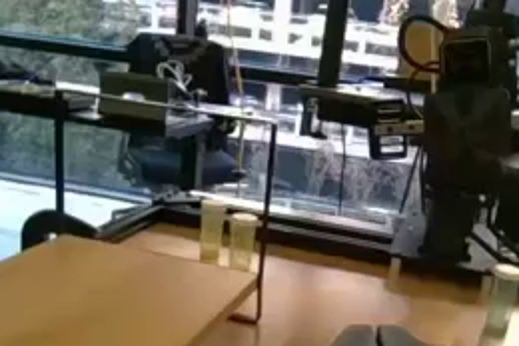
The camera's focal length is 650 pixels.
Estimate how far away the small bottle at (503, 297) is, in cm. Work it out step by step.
Actual size: about 7.2 cm
Edge pixels: (498, 333), (509, 264)
Apparent size = sqrt((509 - 498)^2 + (333 - 264)^2) = 70 px
Depth = focal length * actual size / apparent size = 650 * 7.2 / 70 = 66.9 cm
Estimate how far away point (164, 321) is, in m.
0.45
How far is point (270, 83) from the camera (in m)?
3.41
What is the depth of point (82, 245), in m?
0.57
